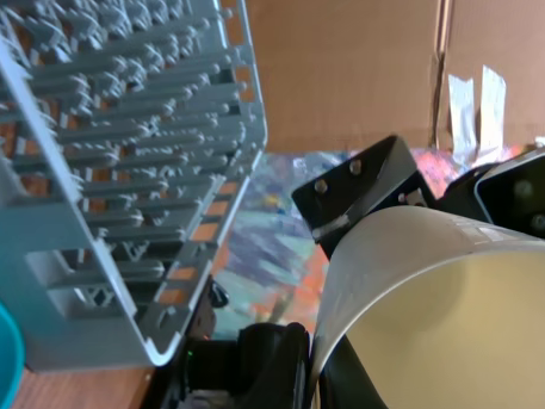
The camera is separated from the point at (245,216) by 110 cm.
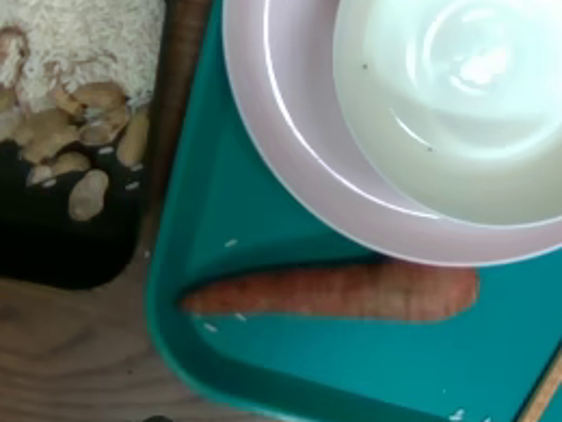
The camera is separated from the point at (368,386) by 32 cm.
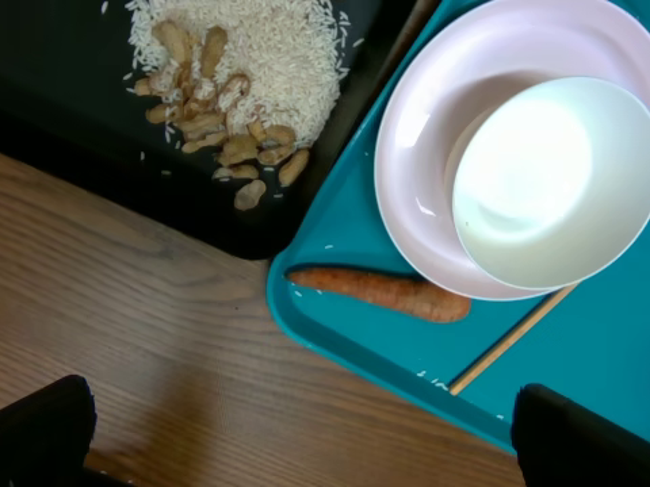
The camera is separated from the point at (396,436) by 36 cm.
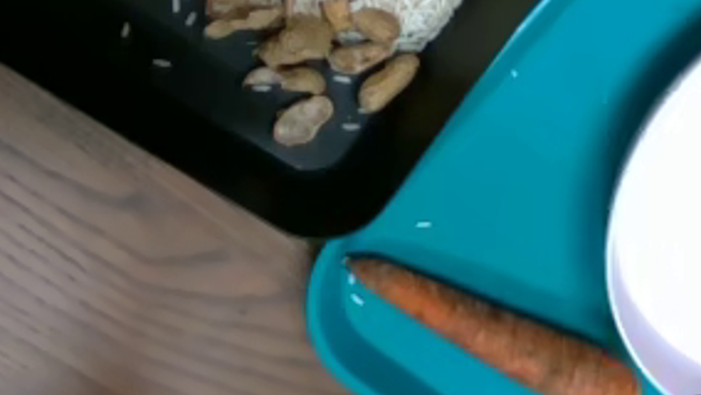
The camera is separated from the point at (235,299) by 32 cm.
